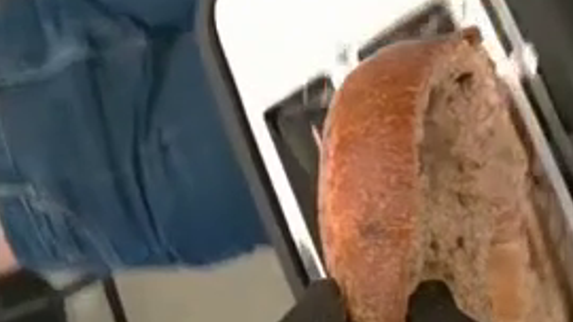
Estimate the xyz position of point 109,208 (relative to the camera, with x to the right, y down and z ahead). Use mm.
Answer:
(-160, 44, 620)

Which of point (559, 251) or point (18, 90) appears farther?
point (18, 90)

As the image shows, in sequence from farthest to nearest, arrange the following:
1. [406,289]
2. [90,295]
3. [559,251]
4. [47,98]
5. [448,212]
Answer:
[90,295] → [47,98] → [559,251] → [448,212] → [406,289]

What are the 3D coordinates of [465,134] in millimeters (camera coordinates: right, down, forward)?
(34, -5, 129)

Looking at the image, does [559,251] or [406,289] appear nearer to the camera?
[406,289]

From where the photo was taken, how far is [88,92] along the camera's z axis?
0.614 metres

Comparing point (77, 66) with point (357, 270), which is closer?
point (357, 270)

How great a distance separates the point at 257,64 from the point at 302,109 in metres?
0.027

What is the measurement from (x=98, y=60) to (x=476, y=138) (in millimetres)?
535

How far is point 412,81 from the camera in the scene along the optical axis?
11.3 cm

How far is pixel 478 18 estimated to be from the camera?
0.197 m

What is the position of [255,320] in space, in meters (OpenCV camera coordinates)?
(-0.060, 0.316, 1.335)

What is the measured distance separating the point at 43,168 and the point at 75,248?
8.5 centimetres

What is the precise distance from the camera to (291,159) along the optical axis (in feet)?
0.840

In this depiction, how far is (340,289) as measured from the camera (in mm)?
99

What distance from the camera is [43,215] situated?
0.618 m

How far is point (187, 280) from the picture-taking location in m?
1.454

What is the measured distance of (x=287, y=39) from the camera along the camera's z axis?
0.817 feet

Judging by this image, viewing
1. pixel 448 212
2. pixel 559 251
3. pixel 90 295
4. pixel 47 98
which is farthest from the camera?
pixel 90 295

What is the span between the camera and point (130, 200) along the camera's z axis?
24.36 inches

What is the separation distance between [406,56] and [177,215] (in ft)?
1.683

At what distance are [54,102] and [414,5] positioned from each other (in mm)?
469
